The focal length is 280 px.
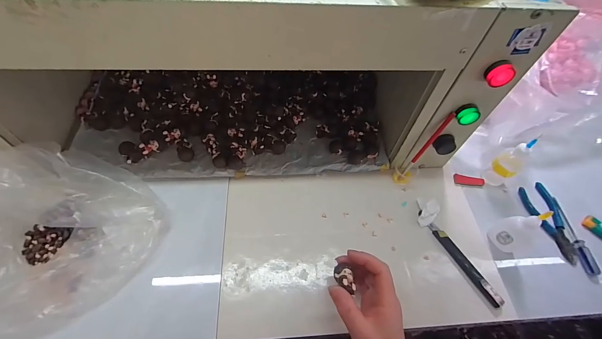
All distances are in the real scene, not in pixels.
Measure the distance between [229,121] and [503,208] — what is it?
1.584ft

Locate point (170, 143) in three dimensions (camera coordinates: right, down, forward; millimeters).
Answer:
(-224, -44, 484)

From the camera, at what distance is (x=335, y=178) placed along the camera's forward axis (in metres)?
0.48

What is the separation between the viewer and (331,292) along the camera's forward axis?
317 millimetres

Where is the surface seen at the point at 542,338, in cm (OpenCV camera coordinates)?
(51.4, 36.0, 60.3)

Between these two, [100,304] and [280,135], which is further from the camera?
[280,135]

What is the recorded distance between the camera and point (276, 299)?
37.8 centimetres

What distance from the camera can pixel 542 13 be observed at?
0.28 meters

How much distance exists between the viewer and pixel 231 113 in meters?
0.51

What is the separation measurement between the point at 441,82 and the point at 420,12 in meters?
0.10

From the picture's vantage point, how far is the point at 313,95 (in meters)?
0.54

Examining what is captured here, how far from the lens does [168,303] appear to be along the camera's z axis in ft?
1.21

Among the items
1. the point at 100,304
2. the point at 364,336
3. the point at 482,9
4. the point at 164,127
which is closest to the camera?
the point at 482,9

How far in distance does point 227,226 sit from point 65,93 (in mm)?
335

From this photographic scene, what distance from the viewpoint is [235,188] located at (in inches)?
18.10

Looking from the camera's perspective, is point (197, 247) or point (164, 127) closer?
point (197, 247)

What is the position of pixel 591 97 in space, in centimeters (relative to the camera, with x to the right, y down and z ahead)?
(49.8, -12.2, 48.4)

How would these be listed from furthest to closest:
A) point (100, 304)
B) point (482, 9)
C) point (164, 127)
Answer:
point (164, 127)
point (100, 304)
point (482, 9)

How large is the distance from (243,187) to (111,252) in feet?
0.65

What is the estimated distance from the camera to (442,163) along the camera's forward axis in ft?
1.64

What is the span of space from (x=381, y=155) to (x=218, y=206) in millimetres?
290

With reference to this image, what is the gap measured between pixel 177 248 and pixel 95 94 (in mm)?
341

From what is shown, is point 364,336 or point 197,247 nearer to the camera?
point 364,336
